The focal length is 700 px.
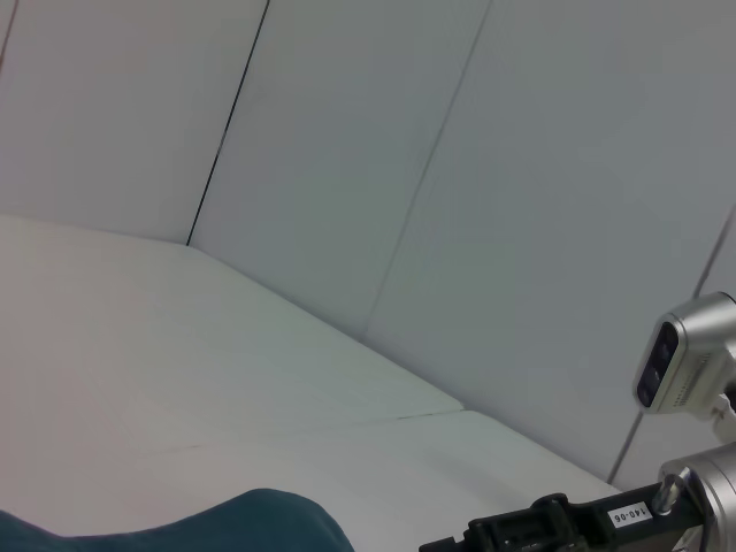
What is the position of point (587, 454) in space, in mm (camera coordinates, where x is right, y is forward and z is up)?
(269, 840, -207)

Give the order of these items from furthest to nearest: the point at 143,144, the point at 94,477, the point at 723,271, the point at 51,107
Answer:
the point at 143,144 > the point at 51,107 > the point at 723,271 > the point at 94,477

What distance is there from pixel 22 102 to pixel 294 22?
445 mm

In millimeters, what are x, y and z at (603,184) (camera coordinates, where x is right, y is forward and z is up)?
(295, 858, 117)

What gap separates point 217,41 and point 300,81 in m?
0.143

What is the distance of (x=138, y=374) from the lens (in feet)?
1.991

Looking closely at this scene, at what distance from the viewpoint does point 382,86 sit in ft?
3.432

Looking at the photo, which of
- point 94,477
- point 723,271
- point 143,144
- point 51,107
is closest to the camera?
point 94,477

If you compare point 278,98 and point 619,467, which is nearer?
point 619,467

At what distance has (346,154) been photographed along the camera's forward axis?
3.515 ft

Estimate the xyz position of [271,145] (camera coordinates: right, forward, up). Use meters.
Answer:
(-0.146, 1.151, 0.222)

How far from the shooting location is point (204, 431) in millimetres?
547

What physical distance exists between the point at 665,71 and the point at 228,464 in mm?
671

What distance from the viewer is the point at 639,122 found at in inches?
33.10

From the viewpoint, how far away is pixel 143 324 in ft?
2.410

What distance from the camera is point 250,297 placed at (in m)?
1.029

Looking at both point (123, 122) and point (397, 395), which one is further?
point (123, 122)

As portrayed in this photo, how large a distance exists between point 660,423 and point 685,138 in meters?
0.327

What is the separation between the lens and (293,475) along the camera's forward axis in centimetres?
53.2

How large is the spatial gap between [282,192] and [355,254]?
0.180m

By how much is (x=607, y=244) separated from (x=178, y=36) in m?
0.689

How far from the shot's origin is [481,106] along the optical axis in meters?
0.956

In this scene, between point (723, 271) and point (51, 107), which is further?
point (51, 107)
